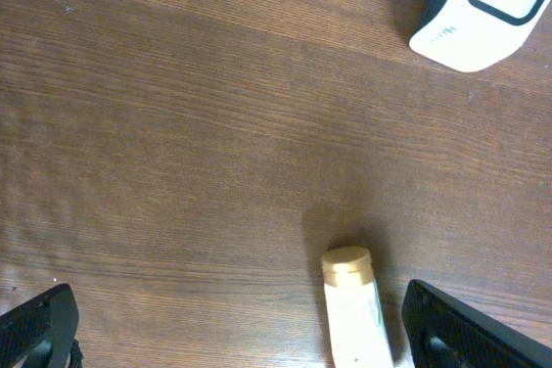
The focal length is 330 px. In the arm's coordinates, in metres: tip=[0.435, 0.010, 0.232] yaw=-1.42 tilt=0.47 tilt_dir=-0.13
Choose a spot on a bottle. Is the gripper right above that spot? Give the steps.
Bottle: pixel (358, 332)
Going straight down, the gripper lands at: (205, 217)
Error right in the image ≈ 0.162 m
Error up in the image ≈ -0.123 m
Image right, in the arm's axes = (cos(yaw), sin(yaw)) = (cos(-1.42), sin(-1.42)) = (0.150, -0.989)
Image up, in the arm's axes = (-sin(yaw), cos(yaw)) = (0.989, 0.150)
Move = error right × image right + error up × image up = 0.162 × (0.150, -0.989) + (-0.123) × (0.989, 0.150) = (-0.097, -0.179) m
Goal = tip + move = (0.435, 0.010) + (-0.097, -0.179) = (0.338, -0.169) m
Distance to move = √((-0.097)² + (-0.179)²) = 0.204 m
Lined up (within 0.02 m)? 0.204 ≥ 0.02, so no
